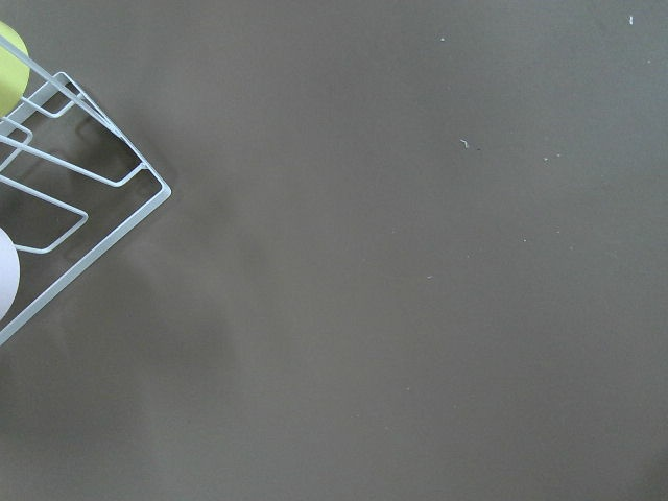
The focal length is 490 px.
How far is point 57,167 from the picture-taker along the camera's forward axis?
1.258 feet

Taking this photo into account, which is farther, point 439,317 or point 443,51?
point 443,51

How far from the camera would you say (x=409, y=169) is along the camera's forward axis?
37.1 centimetres

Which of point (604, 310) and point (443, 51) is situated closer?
point (604, 310)

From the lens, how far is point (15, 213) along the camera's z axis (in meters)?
0.380

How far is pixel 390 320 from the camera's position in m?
0.355

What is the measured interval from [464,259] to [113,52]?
1.074ft

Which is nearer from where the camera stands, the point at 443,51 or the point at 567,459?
the point at 567,459

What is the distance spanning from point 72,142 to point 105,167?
36 millimetres

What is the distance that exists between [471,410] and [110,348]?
0.878 feet

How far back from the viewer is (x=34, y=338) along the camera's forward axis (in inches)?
14.40

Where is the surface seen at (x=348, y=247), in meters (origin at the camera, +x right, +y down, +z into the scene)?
(0.010, -0.004, 0.364)

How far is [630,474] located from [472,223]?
0.204 m

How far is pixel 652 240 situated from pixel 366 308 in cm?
21.5

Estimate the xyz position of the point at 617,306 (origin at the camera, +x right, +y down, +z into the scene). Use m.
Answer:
(0.204, 0.038, 0.349)

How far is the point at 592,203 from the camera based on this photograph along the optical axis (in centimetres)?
36.1

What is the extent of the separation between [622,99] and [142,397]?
0.425 meters

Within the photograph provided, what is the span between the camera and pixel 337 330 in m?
0.356

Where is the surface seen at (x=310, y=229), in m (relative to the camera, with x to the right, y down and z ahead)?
(-0.018, -0.018, 0.368)

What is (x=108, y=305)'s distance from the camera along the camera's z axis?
36.7 cm

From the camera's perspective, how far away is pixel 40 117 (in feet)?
1.278
